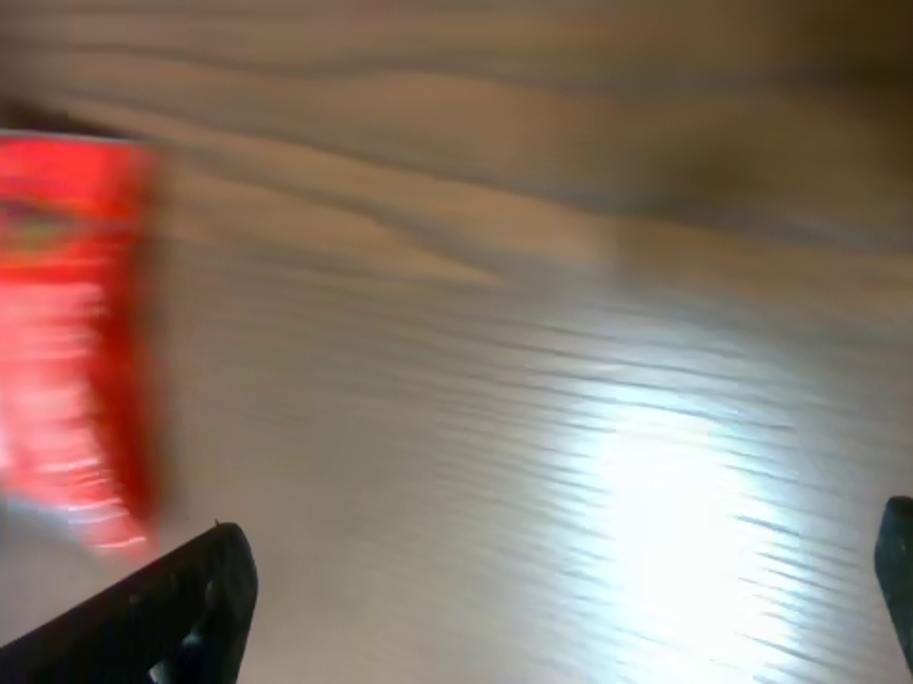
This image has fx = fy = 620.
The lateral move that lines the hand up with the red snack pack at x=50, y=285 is 0.171 metres left.
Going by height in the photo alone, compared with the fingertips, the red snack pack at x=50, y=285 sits higher.
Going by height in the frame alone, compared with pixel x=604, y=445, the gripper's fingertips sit lower.
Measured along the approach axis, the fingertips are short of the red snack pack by 0.124 metres.
